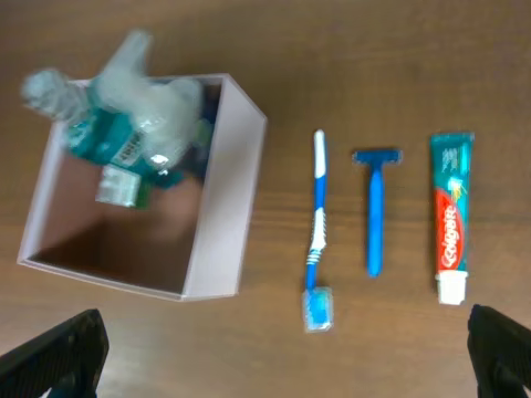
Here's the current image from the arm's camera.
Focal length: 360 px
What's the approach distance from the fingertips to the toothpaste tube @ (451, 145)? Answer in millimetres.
Something like 236 millimetres.
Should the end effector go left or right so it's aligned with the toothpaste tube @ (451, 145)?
For the toothpaste tube @ (451, 145), it's right.
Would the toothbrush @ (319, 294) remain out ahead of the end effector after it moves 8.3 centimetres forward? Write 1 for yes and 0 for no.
1
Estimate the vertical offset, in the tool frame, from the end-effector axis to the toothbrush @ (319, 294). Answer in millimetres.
For the arm to point straight at the toothbrush @ (319, 294), its up/down shift in the gripper frame is 145 millimetres down.
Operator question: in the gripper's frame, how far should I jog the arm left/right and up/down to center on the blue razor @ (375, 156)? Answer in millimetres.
It's 91 millimetres to the right and 34 millimetres down.
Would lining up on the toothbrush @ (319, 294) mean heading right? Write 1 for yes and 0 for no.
1
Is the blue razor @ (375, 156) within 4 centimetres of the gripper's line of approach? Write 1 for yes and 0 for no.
0
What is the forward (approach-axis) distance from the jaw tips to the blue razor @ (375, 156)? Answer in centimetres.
Approximately 25.4 centimetres.
